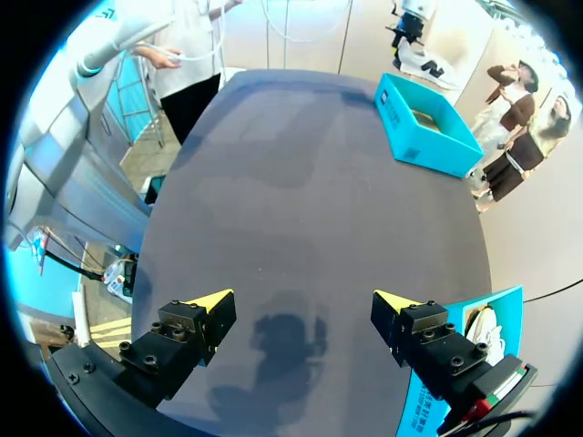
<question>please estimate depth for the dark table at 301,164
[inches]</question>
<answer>18.0 inches</answer>
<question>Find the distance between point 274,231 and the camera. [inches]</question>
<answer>15.1 inches</answer>
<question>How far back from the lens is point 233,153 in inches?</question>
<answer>18.2 inches</answer>
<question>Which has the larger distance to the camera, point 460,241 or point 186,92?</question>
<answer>point 186,92</answer>
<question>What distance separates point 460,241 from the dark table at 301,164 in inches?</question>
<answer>19.2 inches</answer>
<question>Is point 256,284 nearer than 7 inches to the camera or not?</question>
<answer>no</answer>
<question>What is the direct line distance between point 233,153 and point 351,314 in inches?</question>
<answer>18.6 inches</answer>
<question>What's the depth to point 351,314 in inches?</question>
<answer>12.9 inches</answer>
